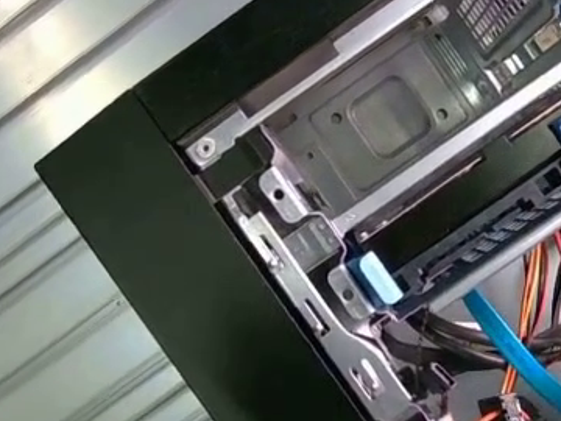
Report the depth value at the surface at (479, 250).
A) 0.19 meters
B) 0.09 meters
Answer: A
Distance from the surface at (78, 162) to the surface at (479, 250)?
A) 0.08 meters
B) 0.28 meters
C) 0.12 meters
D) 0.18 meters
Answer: C
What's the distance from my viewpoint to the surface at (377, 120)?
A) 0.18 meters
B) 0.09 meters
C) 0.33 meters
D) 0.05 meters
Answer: C
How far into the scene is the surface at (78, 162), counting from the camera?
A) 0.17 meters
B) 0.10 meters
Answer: A
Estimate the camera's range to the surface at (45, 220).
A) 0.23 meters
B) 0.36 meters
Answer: B
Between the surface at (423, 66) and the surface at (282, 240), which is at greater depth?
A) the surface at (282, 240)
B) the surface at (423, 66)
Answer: B
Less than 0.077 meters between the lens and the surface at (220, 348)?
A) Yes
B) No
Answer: B
